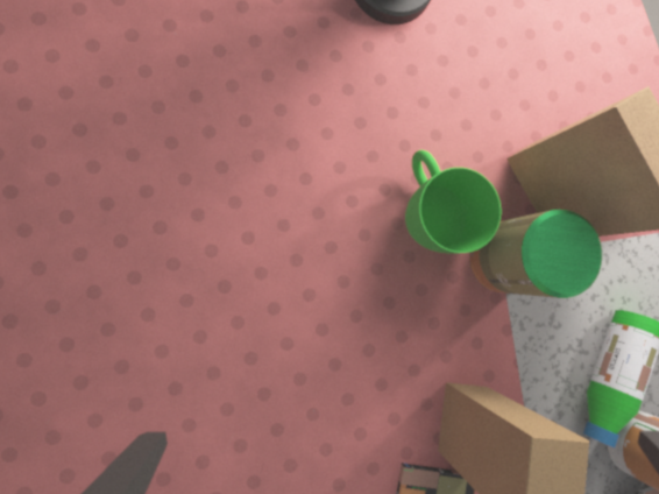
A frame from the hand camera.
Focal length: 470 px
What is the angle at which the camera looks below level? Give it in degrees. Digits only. 82
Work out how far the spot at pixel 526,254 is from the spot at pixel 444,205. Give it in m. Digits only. 0.122
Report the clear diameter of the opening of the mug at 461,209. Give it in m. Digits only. 0.075
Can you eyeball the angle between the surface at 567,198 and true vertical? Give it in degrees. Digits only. 0
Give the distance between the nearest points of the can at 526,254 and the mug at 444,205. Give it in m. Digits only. 0.007
